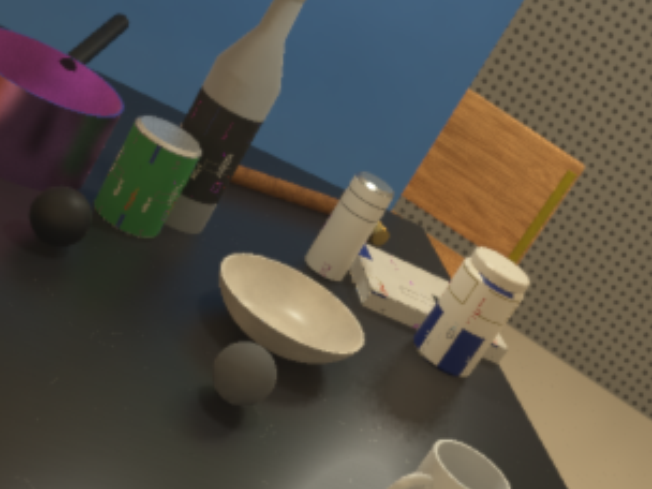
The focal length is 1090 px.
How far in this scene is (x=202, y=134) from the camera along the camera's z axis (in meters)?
1.200

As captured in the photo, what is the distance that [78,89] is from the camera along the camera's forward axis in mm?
1247

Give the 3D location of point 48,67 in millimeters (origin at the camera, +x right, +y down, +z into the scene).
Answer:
(-305, -193, 1244)

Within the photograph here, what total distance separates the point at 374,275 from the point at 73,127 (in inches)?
16.99

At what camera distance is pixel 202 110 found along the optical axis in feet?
3.930

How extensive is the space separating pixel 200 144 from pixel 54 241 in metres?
0.232

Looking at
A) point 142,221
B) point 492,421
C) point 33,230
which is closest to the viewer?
point 33,230

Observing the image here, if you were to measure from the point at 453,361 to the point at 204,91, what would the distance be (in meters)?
0.418

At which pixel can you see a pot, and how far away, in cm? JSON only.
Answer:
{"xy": [20, 119], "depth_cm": 109.5}

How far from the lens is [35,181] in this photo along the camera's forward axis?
1.132m

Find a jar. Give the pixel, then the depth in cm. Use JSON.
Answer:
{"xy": [470, 312], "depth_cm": 125.5}

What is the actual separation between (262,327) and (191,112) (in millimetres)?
288

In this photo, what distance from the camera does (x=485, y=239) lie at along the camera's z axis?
2.945 meters

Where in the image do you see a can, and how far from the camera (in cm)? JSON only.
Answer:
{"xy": [348, 226], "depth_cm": 131.4}

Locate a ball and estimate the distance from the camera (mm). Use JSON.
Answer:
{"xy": [61, 215], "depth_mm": 1020}

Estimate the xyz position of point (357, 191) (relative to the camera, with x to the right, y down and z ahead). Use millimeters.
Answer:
(37, -62, 1304)

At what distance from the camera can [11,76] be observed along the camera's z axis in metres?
1.237

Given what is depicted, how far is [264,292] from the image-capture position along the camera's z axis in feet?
3.866

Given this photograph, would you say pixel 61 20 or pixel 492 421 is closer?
pixel 492 421

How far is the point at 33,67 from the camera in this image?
1.241 m
